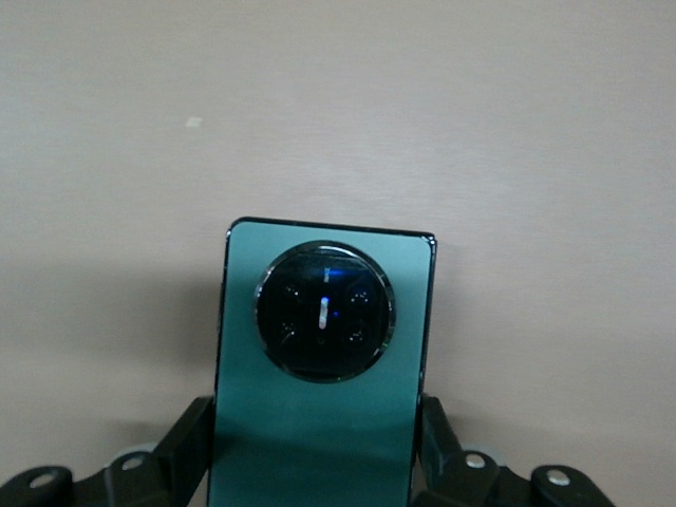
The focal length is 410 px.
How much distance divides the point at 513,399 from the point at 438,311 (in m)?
0.045

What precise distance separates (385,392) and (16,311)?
0.438 ft

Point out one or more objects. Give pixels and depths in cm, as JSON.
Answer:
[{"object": "green phone", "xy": [318, 423], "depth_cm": 13.4}]

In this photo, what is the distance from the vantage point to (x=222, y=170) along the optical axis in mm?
146

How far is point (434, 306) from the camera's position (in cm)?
15.1

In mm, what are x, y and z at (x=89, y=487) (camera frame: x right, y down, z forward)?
(-66, 60, 106)

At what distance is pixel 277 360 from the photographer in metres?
0.132

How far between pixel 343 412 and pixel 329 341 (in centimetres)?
2.4

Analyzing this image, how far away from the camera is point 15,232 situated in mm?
144

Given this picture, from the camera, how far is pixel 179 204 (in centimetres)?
14.6

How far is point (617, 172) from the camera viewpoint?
0.498ft

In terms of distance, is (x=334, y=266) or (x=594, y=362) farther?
(x=594, y=362)

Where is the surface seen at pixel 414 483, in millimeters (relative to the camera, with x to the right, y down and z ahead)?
(26, 81, 147)

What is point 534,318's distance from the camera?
153 mm

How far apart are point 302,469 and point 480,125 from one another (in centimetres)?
13.5

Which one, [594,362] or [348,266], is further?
[594,362]

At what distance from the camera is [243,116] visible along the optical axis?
0.479 ft
